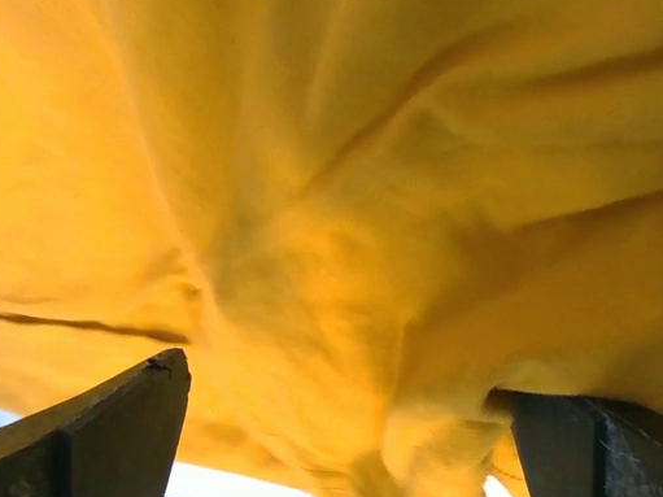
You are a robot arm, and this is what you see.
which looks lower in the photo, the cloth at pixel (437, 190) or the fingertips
The fingertips are lower in the photo.

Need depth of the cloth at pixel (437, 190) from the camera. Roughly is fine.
Roughly 5 inches from the viewpoint.

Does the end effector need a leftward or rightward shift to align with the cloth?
Pretty sure it's right.

